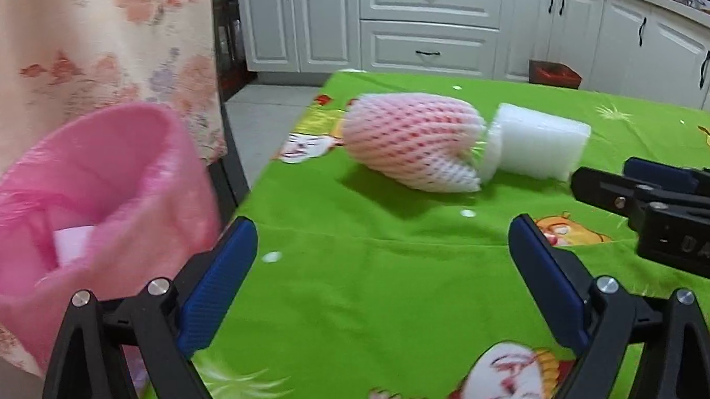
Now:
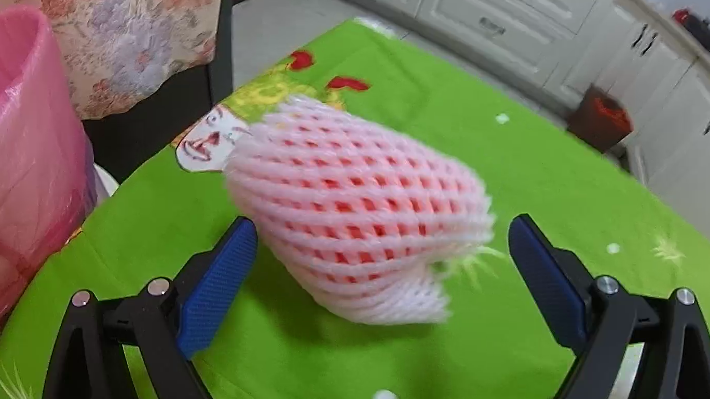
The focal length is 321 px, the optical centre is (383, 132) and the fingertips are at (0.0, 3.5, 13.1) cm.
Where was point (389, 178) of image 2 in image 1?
[422, 109]
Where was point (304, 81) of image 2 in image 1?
[332, 108]
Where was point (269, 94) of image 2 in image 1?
[316, 119]
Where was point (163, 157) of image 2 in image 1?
[273, 165]
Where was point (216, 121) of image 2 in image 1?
[296, 139]
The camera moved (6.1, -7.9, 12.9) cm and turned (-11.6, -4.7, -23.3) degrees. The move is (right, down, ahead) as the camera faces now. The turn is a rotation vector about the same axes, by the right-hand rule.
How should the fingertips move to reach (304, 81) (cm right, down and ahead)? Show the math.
Match in image 1: (332, 108)
Lens distortion: small
Without the rotation = (332, 108) rotated by (11.6, 4.7, 23.3) degrees = (384, 29)
Parallax in x = 384 − 304 = 80 px
Pixels from centre = 384 − 383 = 1 px
Depth = (focal length × move right − pixels from centre × move ahead) ÷ parallax = (321 × 6.1 − 1 × 12.9) ÷ 80 = (1958.1 − 12.9) ÷ 80 = 1945.2 ÷ 80 = 24.3 cm
Right of the camera ≈ -6.1 cm
Down from the camera ≈ -4.0 cm
From the fingertips = (right, down, depth) − fingertips = (-6.1, -4.0, 24.3) − (0.0, 3.5, 13.1) = (-6.1, -7.5, 11.2) cm
If I closed now, would that point be between the fingertips? no
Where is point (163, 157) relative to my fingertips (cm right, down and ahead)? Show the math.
Match in image 1: (273, 165)
Lens distortion: too large to triangulate
Depth by eye ≈ 15.8 cm
Right of the camera ≈ -13.0 cm
Down from the camera ≈ 1.5 cm
From the fingertips = (right, down, depth) − fingertips = (-13.0, 1.5, 15.8) − (0.0, 3.5, 13.1) = (-13.0, -2.0, 2.7) cm
If I closed now, would that point be between the fingertips? no
